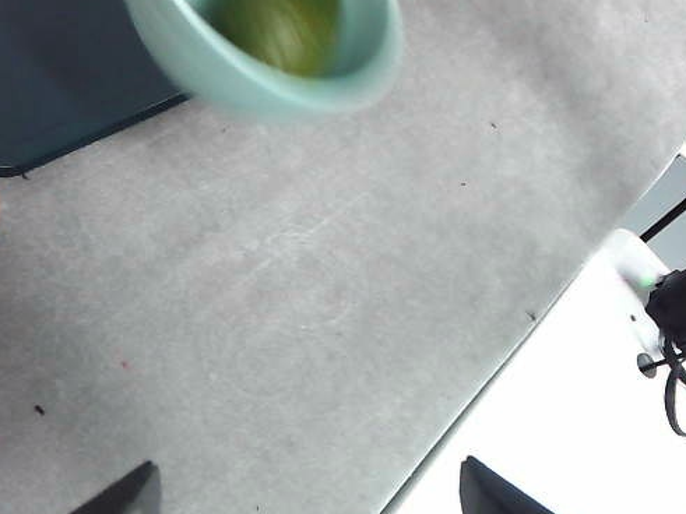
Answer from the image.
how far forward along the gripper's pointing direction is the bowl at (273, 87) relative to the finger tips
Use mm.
143 mm
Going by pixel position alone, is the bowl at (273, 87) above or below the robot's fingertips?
above
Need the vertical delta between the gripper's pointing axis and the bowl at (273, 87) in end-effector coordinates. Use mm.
up: 71 mm
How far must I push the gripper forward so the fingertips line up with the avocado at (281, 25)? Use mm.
192 mm
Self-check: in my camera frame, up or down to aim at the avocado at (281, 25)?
up
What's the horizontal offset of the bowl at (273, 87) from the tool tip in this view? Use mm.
left: 15 mm
